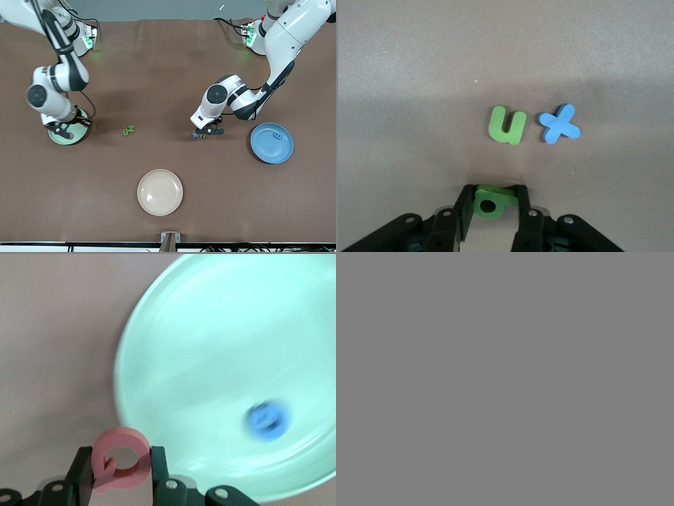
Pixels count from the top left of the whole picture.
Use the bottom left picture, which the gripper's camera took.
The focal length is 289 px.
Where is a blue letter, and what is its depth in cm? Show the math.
Location: (266, 421)
Endpoints: (248, 430), (288, 412)
Size in pixels = √((288 − 248)² + (430 − 412)²) = 44 px
Actual size ≈ 3.4 cm
Distance = focal length × actual size ÷ size in pixels = 289 × 3.4 ÷ 44 = 22.3 cm
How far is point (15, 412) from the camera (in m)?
0.233
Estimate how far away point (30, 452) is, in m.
0.242
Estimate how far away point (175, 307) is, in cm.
20.6
